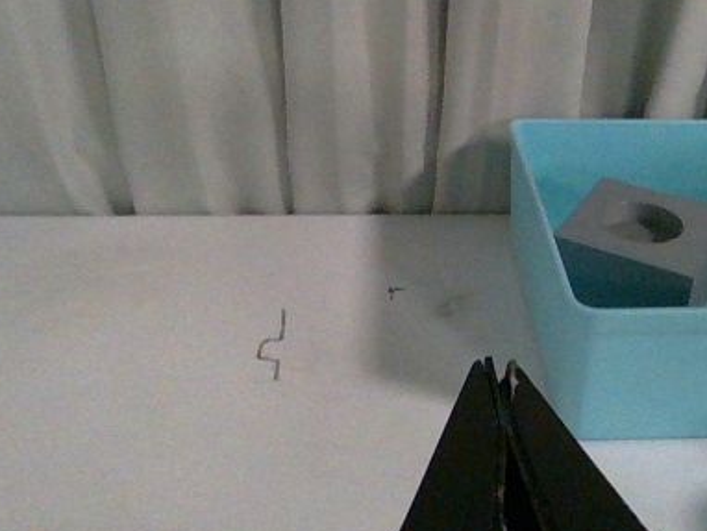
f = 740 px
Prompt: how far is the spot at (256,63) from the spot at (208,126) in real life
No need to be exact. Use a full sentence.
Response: The direct distance between the spot at (208,126) and the spot at (256,63) works out to 7 cm.

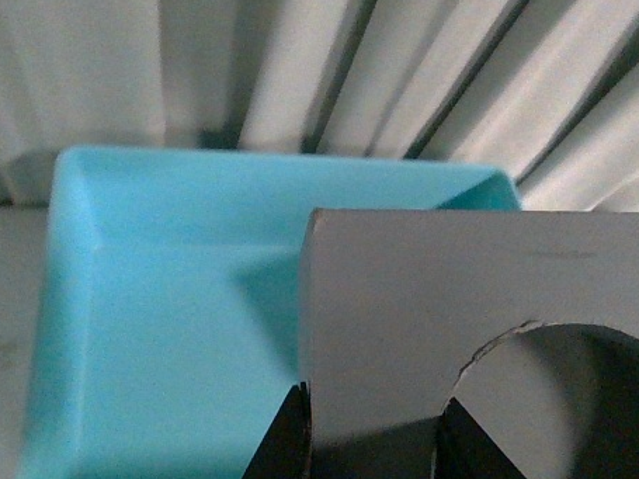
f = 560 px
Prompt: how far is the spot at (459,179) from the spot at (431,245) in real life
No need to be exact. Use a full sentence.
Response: The direct distance between the spot at (431,245) and the spot at (459,179) works out to 35 cm.

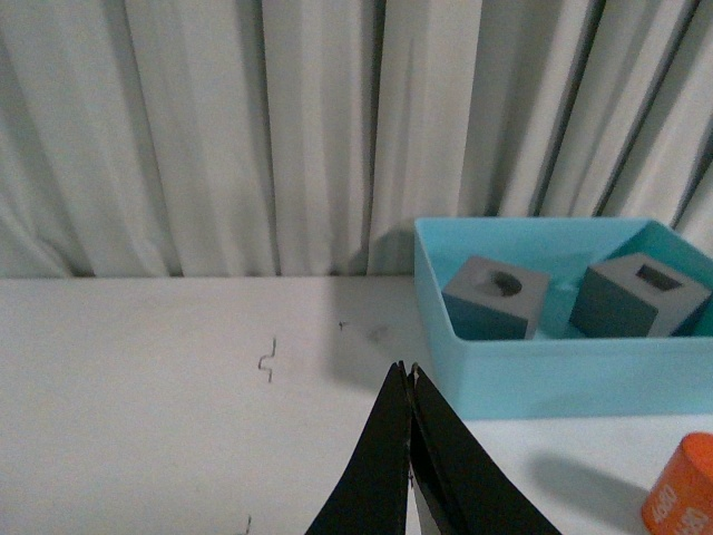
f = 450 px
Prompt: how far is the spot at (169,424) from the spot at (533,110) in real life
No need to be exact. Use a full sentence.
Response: The direct distance between the spot at (533,110) and the spot at (169,424) works out to 50 cm.

